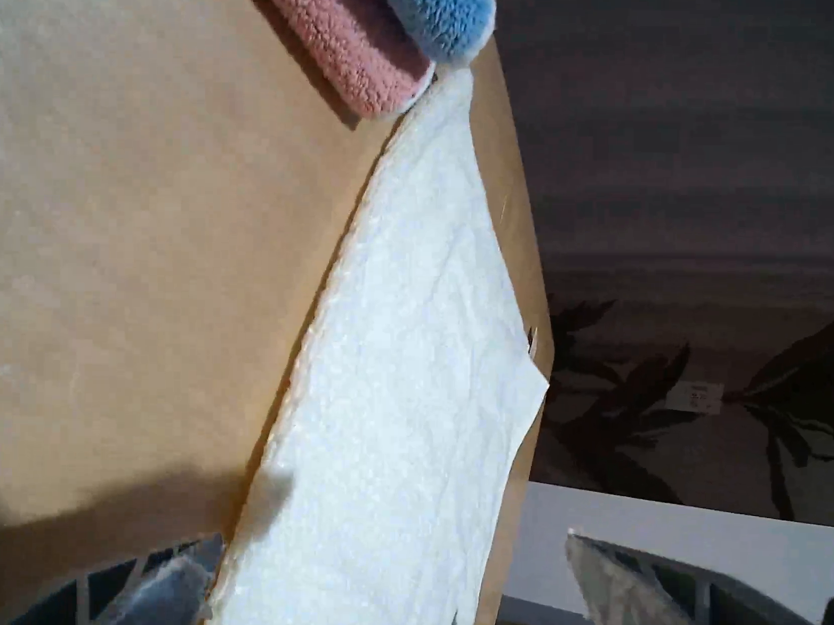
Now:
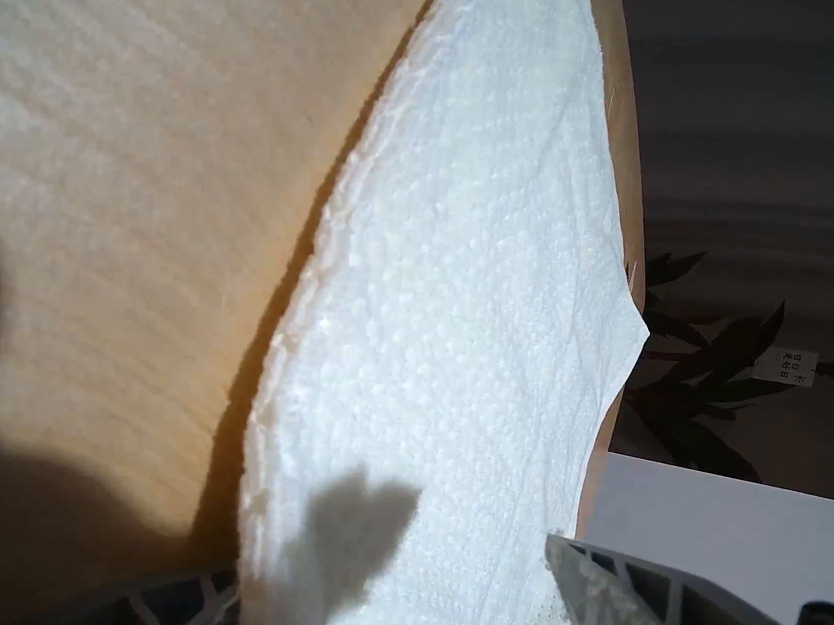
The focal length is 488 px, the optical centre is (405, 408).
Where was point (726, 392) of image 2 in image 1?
[642, 423]
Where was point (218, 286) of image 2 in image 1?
[243, 411]
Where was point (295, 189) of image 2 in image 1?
[279, 351]
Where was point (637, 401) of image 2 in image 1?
[563, 435]
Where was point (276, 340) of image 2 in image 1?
[271, 437]
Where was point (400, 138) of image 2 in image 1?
[336, 314]
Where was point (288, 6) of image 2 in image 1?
[271, 254]
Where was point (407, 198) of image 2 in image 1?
[341, 345]
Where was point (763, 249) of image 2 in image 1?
[669, 293]
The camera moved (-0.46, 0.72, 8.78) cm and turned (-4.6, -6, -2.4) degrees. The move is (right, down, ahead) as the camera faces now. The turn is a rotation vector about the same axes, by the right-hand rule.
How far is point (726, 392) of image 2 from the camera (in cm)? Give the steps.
Match in image 1: (642, 423)
Lens distortion: too large to triangulate
Depth by eye ≈ 103.7 cm
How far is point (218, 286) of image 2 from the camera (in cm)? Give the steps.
Match in image 1: (243, 411)
Lens distortion: small
Corrected for the turn = (243, 411) rotated by (4.6, 6, 2.4) degrees = (298, 367)
Shift in y = 367 - 286 = 81 px
Pixels from centre = 367 - 408 = -41 px
Depth = (focal length · move down - pixels from centre · move ahead) / shift = (488 · 0.72 - (-41) · 8.78) / 81 = (351.36 - (-359.98)) / 81 = 711.34 / 81 = 8.8 cm
